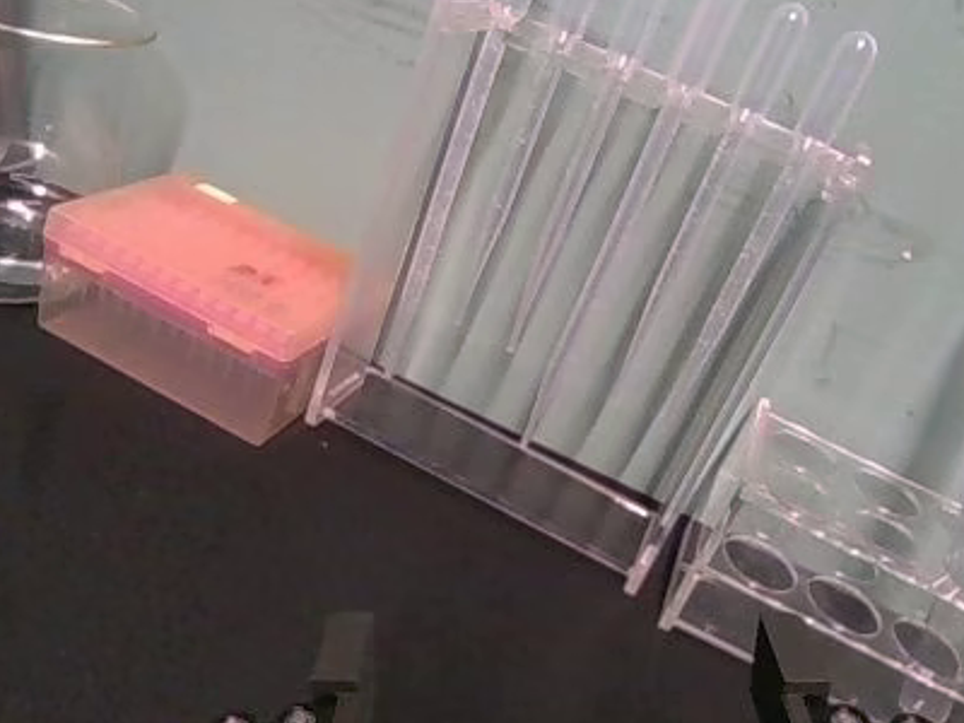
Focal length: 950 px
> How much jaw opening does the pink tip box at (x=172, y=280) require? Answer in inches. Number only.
4.6
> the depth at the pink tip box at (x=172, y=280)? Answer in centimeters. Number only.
36.0
